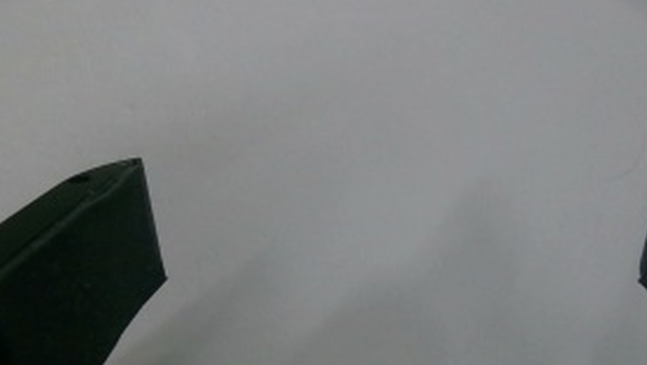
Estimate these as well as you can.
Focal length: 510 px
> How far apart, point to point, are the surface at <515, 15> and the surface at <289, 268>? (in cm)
14.2 cm
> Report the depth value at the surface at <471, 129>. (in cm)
16.2 cm
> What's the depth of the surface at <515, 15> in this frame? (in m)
0.199 m
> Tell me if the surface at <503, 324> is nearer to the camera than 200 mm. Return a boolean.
true
